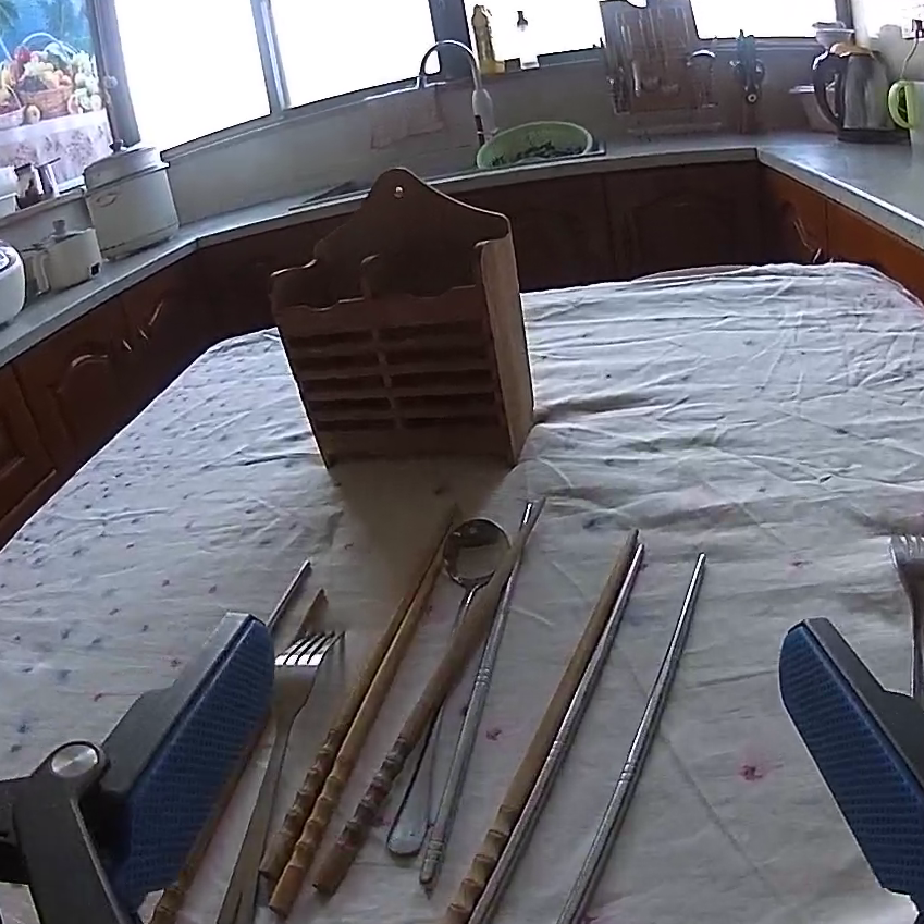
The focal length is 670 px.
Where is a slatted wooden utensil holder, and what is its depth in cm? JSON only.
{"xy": [413, 373], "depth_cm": 40.5}
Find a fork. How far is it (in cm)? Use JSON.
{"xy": [298, 667], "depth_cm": 28.1}
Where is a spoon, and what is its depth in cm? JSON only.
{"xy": [475, 547], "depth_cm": 32.5}
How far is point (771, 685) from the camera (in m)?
0.24
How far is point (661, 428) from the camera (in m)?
0.43
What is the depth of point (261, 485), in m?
0.44
